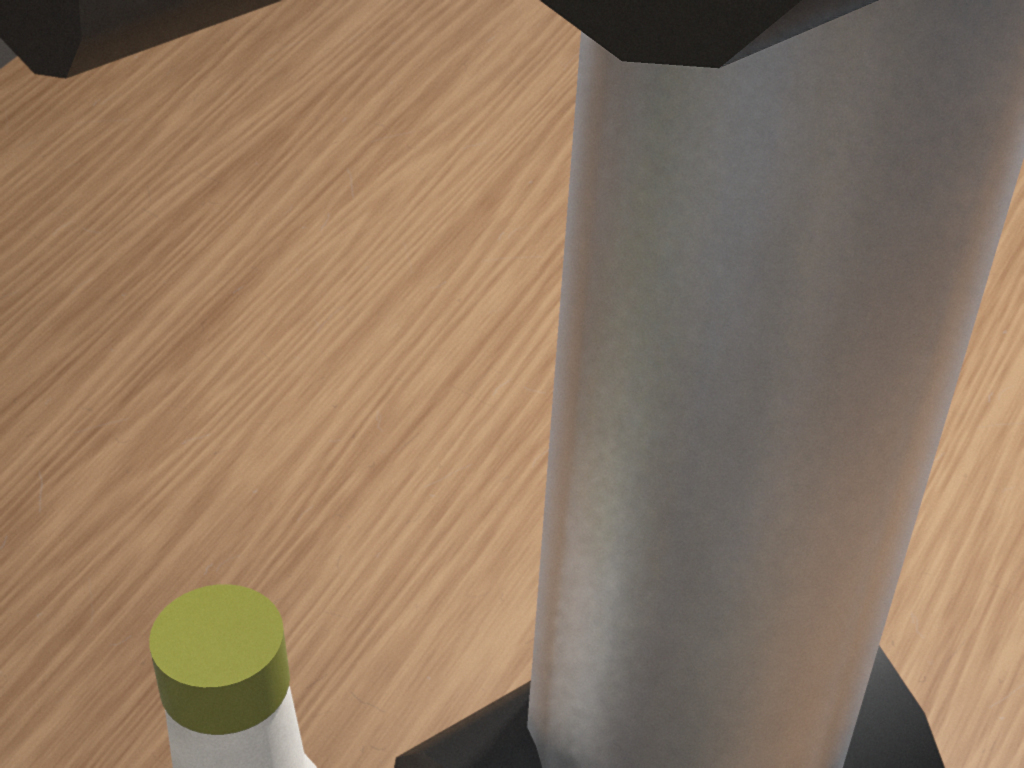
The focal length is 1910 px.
Input: Need the farther of the spot at (839, 746) and the spot at (881, 208) from the camera.
Output: The spot at (839, 746)
Input: Checking: how far is the spot at (644, 745) from my camera right now (cm)? A rough figure will do. Write numbers in words.
Output: Forty-three centimetres
Input: Distance from camera to the spot at (878, 420): does it exceed 83 centimetres? Reply YES or NO.
Output: NO
Input: hey which is further back, the spot at (609, 727) or the spot at (857, 149)
Output: The spot at (609, 727)
Input: What depth would a depth sensor at the camera report for the spot at (335, 139) (cm)? A rough figure will do. Write numbers in words.
Output: Ninety-seven centimetres
Input: Any idea how far the spot at (609, 727) is from the spot at (881, 208) (cm)? A rough figure will do. Write numbers in words.
Output: Seventeen centimetres
